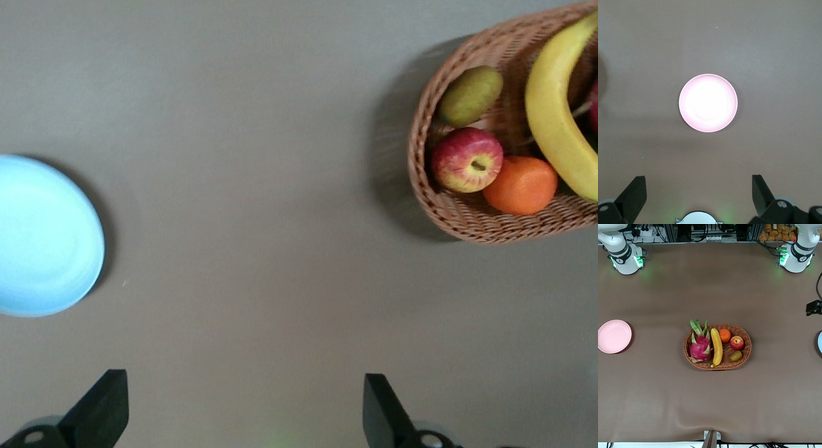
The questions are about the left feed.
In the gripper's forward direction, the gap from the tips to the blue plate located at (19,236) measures 33cm.
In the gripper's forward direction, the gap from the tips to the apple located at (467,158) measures 28cm.
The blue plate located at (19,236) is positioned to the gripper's left.
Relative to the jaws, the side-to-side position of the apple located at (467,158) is 22cm to the right.
